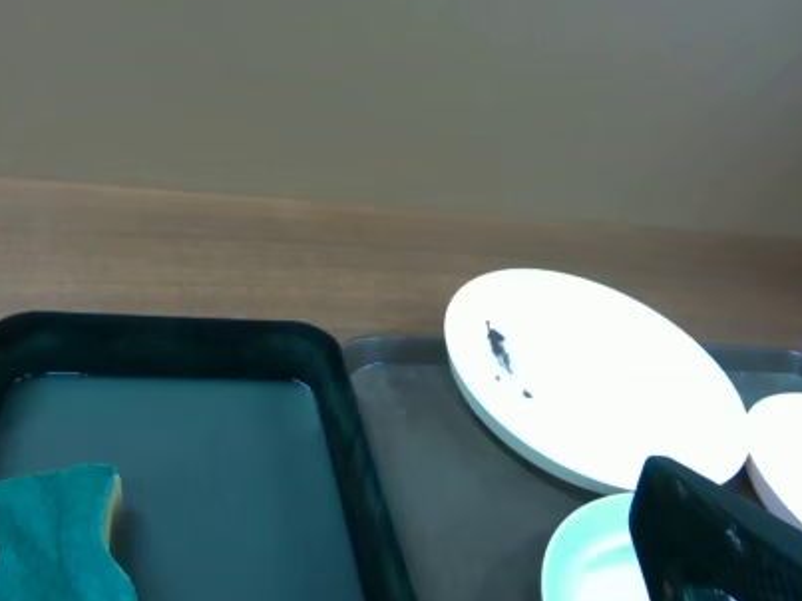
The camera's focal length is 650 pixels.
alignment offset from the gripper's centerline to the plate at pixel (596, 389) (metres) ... right by 0.18, then down by 0.18
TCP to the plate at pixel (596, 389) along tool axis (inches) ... 10
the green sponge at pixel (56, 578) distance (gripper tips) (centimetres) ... 17
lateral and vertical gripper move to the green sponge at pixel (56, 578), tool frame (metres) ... left by 0.09, then down by 0.12
